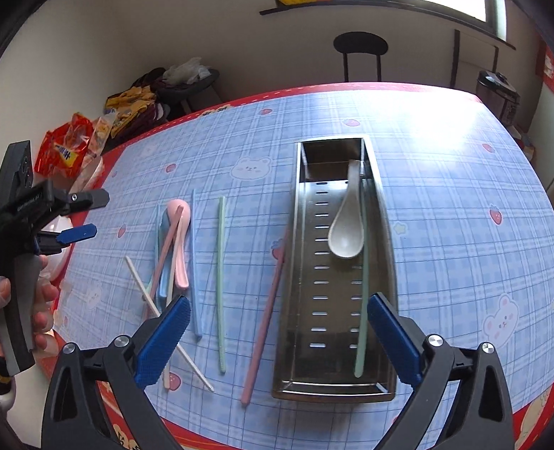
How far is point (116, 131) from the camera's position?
655 millimetres

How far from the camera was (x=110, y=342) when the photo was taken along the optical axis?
0.756ft

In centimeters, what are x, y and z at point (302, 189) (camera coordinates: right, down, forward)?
(2.9, -4.1, 25.1)

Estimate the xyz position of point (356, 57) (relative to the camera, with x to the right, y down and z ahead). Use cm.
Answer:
(39.3, -84.4, 80.7)

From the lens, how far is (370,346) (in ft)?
0.539

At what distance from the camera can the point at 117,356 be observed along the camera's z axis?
0.166 ft

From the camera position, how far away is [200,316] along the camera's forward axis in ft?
0.735

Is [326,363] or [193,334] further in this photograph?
[193,334]

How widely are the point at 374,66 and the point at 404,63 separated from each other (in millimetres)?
210

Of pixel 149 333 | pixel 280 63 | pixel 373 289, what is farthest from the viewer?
pixel 280 63

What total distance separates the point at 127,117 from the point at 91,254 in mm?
642

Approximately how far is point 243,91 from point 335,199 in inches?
44.84

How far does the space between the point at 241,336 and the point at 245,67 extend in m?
1.234

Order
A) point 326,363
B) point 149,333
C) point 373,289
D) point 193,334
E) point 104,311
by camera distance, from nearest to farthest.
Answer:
1. point 149,333
2. point 326,363
3. point 373,289
4. point 193,334
5. point 104,311

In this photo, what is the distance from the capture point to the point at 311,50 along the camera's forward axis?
0.843 m

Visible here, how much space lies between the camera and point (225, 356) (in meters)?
0.194

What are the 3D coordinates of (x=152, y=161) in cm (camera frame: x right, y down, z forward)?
(-29.3, -15.3, 44.4)

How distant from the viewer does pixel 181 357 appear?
0.202 metres

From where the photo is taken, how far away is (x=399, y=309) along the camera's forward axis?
0.176 m

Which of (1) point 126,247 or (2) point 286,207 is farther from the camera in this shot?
(1) point 126,247

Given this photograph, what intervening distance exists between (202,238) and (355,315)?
21.0cm

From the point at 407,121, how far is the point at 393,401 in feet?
1.324

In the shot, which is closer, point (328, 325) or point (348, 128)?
point (328, 325)
